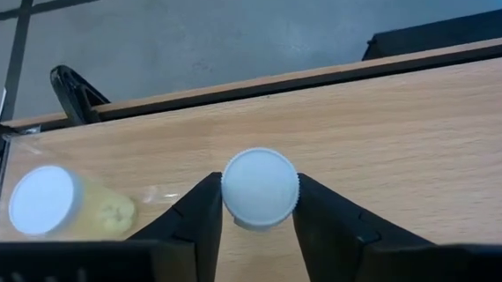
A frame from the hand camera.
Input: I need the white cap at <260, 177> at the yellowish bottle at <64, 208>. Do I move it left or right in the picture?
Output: Left.
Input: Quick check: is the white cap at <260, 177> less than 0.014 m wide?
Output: No.
